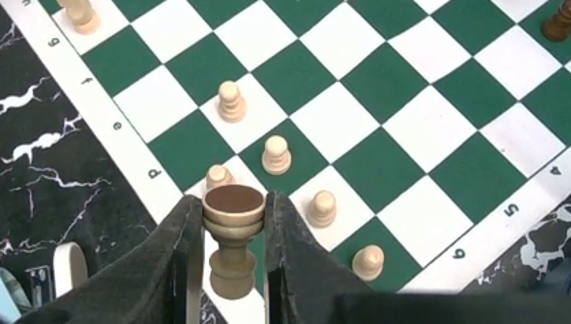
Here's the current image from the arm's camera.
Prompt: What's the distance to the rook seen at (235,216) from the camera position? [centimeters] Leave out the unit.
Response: 13.7

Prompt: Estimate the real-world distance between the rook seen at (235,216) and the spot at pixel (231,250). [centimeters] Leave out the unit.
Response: 1.1

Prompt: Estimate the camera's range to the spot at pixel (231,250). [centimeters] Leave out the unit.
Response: 14.4

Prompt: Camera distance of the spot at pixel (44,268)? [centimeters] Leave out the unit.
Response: 29.3

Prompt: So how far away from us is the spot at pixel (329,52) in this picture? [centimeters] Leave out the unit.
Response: 35.3

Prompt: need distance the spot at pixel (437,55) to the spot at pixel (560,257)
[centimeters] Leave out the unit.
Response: 13.0

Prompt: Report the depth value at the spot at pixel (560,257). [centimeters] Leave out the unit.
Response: 31.3

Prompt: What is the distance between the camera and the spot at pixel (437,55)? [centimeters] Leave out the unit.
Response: 35.1

